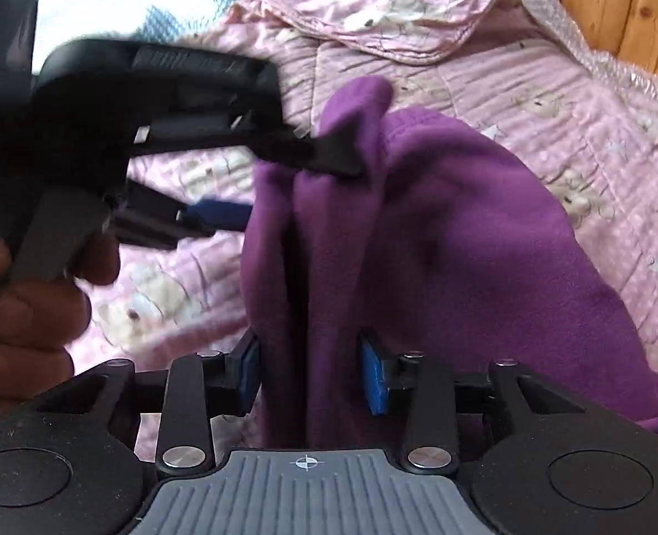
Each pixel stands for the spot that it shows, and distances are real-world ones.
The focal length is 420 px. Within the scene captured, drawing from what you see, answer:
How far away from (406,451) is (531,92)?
401 millimetres

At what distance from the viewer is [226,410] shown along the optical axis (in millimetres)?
91

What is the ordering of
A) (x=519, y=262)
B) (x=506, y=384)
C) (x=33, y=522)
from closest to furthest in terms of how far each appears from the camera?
(x=33, y=522), (x=506, y=384), (x=519, y=262)

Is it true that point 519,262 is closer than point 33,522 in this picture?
No

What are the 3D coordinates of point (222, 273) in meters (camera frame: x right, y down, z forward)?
(-0.062, 0.004, 0.236)

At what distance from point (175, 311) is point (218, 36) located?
364 millimetres

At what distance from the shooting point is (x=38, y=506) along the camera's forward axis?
4.1 centimetres

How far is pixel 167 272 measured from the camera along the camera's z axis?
23.7 centimetres

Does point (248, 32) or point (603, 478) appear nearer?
point (603, 478)

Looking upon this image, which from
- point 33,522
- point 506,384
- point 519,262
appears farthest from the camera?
point 519,262

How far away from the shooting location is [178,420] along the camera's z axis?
68 millimetres

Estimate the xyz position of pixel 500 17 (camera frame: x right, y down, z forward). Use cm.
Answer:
(19.8, -28.0, 37.9)

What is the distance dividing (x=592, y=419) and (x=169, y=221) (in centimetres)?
18.4

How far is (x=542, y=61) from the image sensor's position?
37.8 cm

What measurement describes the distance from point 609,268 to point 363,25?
0.328m

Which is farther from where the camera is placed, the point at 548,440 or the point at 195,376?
the point at 195,376

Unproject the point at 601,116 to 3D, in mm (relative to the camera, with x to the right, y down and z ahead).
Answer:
(269, -144, 322)

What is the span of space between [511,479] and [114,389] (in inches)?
2.98

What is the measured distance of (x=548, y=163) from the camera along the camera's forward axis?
28.7 centimetres

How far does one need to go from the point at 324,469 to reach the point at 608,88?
1.496 ft

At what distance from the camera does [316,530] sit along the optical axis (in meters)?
0.045

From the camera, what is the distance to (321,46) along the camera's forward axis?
38.6cm

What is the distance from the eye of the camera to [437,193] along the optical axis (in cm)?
19.6
